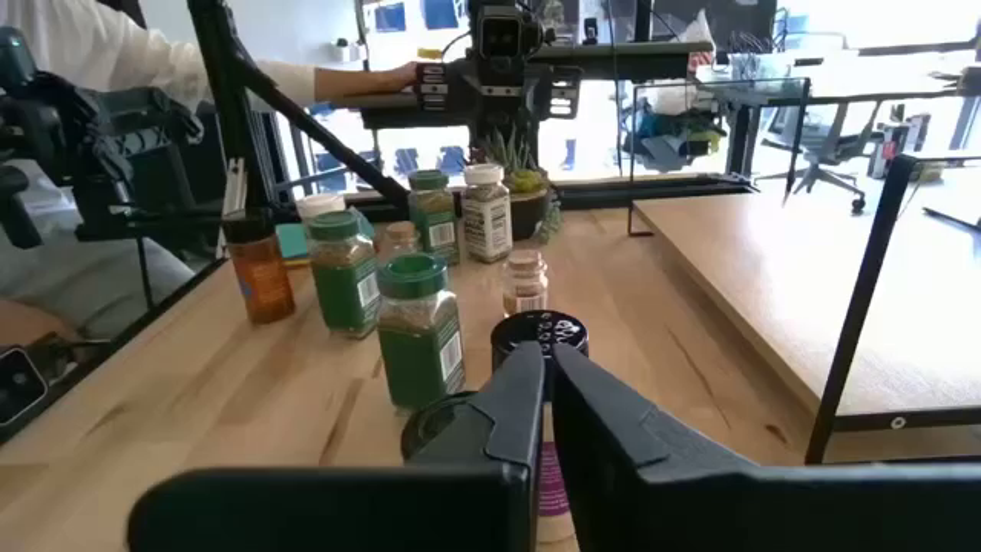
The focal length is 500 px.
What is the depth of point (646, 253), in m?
0.554
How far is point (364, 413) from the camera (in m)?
0.340
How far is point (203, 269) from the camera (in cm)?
60.0
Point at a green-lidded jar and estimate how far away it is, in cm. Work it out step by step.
Pixel: (420, 342)
Opposite edges: (378, 335), (459, 325)
Size in the image = √((459 − 378)² + (335 − 325)²) = 82 px
Actual size ≈ 5.5 cm
Depth = focal length × actual size / size in the image = 500 × 5.5 / 82 = 33.5 cm
